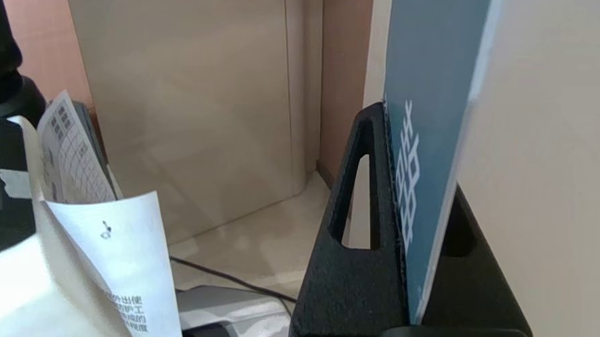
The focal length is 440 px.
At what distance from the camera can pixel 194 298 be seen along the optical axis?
2.649ft

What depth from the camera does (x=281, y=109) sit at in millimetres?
1022

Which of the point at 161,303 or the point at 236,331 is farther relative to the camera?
the point at 236,331

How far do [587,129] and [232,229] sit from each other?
37.11 inches

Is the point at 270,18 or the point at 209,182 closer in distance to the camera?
the point at 270,18

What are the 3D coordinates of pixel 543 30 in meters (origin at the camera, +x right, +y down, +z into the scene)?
(0.213, -0.121, 0.354)

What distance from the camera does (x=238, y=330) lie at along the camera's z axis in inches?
31.15

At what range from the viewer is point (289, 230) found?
1147 mm

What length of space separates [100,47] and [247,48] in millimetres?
264

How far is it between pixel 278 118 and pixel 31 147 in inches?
30.00

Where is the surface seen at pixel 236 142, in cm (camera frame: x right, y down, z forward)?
(-14.3, -6.1, 102.1)

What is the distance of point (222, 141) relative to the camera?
0.998m

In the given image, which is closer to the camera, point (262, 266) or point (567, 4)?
point (567, 4)

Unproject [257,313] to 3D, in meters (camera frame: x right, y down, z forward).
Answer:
(-0.072, 0.254, 0.789)

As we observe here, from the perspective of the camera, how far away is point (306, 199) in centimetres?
120.5

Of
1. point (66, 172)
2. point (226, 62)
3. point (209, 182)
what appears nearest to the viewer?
point (66, 172)

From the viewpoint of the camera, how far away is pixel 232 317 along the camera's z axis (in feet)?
2.602

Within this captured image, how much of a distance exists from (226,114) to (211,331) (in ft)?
1.421

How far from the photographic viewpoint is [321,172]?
127.0 cm

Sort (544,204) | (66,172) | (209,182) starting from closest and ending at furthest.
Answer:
(66,172)
(544,204)
(209,182)

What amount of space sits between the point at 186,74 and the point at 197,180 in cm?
28.0

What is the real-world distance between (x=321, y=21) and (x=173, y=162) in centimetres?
45.2

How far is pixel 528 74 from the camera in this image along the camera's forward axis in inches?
15.19
